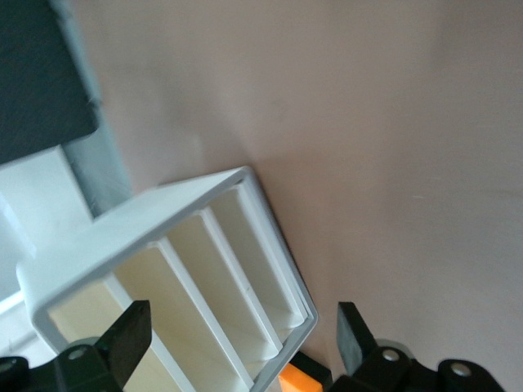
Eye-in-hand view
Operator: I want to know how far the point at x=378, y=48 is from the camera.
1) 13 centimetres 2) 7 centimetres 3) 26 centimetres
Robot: 3
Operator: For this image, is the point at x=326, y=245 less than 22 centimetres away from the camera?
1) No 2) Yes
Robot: 1
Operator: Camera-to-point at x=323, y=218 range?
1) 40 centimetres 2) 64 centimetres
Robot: 1
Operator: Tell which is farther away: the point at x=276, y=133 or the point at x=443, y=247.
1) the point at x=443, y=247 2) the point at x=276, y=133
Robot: 2
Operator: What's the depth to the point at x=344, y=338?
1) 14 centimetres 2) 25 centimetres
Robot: 1
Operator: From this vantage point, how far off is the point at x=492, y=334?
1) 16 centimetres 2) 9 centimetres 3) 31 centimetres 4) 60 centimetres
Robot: 3
